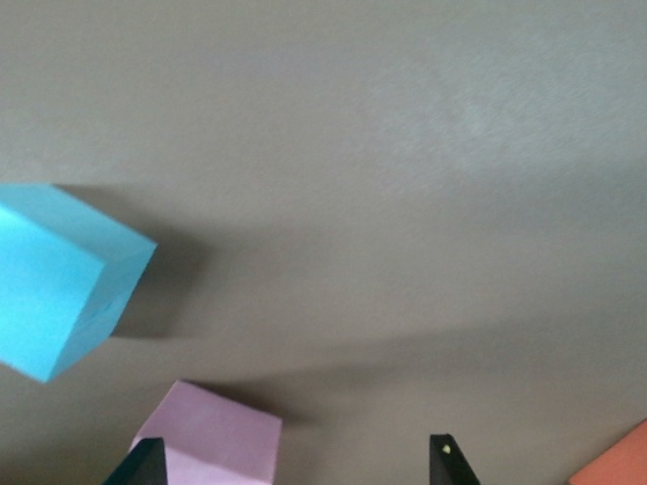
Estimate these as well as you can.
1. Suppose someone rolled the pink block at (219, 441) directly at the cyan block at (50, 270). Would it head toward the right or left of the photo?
left
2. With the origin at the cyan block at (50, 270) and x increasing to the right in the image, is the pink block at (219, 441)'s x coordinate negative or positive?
positive
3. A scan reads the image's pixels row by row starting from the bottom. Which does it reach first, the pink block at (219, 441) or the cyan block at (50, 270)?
the pink block
